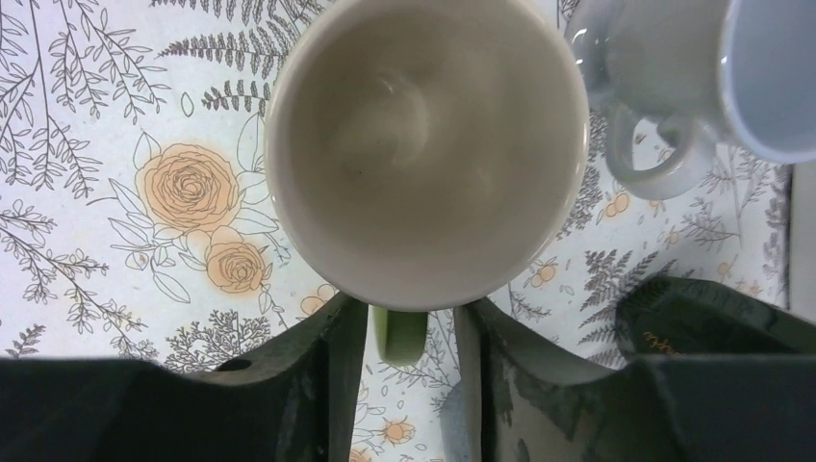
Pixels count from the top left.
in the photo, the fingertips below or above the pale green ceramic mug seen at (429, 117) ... below
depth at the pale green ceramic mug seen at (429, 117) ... 144 millimetres
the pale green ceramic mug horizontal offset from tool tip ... 7 millimetres to the right
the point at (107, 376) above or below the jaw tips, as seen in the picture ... below
